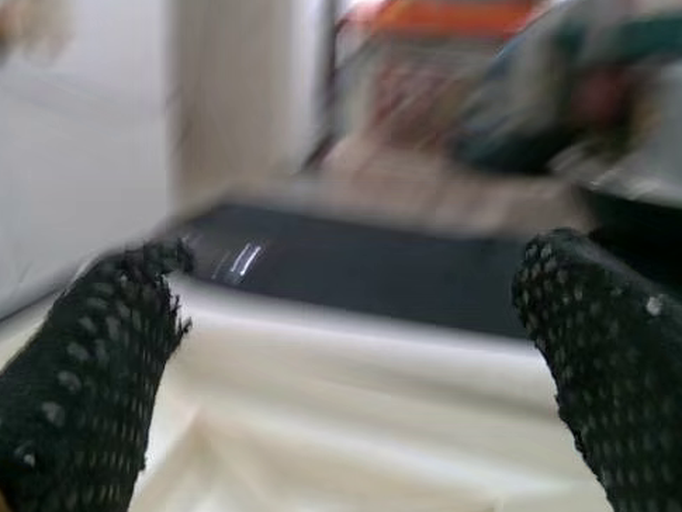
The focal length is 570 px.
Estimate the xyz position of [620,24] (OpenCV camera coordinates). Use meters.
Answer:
(0.440, -0.366, 0.916)

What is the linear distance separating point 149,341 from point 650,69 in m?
1.010

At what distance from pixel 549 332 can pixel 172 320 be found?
2.36 inches

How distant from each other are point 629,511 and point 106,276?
7.4cm

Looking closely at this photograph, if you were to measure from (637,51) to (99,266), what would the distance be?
3.342 ft

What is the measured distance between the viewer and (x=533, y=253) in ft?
0.325

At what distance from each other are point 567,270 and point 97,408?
6.8cm

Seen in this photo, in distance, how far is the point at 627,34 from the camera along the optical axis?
0.914 meters

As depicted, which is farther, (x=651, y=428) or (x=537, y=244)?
(x=537, y=244)

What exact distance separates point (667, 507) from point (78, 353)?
70mm

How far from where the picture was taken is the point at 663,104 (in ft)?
2.847

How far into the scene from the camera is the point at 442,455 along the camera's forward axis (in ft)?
1.046

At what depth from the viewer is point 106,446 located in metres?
0.068

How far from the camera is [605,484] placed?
8.1 cm

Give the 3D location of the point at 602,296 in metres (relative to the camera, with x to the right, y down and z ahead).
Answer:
(0.036, 0.005, 0.081)

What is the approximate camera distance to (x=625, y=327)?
0.076m

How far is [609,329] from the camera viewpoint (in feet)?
0.258

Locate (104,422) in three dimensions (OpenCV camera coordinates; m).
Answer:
(-0.028, 0.020, 0.067)

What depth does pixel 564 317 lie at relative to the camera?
0.290 feet
